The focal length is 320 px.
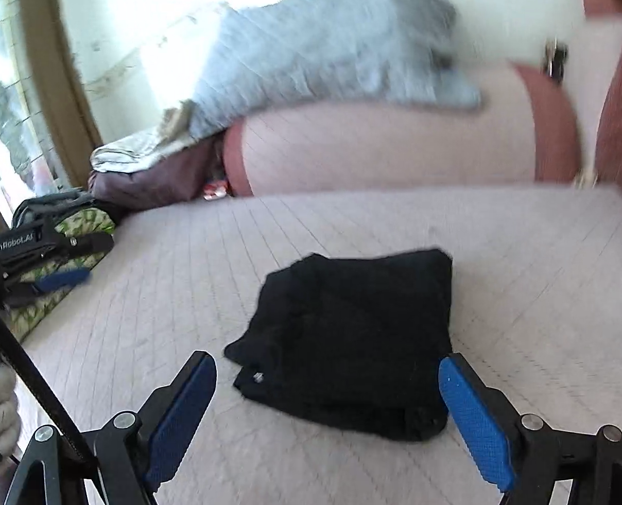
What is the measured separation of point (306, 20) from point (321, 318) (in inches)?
25.91

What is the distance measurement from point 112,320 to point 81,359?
89 mm

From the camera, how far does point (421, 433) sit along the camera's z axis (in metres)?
0.198

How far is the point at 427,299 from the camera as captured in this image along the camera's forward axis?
0.262 metres

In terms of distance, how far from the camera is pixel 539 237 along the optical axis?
1.161 ft

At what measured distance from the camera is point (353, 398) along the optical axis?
0.679ft

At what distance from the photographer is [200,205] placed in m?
0.785

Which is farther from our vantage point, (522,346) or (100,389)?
(100,389)

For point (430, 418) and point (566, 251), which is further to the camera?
point (566, 251)

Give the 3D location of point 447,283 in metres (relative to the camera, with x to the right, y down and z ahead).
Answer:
(0.134, 0.030, 0.293)

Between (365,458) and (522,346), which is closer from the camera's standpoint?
(365,458)

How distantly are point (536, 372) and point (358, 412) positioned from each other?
16.1cm

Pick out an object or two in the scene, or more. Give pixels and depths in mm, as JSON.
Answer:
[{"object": "black pants", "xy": [358, 330], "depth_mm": 251}, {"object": "pink quilted bed", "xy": [563, 274], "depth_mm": 289}, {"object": "pink bolster", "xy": [383, 154], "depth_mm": 589}, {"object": "grey quilted blanket", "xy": [332, 47], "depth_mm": 529}, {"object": "green patterned bag", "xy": [89, 221], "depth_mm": 653}]

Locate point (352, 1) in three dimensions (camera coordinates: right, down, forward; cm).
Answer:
(8.2, -55.8, 54.0)

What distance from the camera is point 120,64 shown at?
100.6cm

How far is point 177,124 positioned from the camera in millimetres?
731

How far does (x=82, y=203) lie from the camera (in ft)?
2.131

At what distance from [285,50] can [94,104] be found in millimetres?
1128
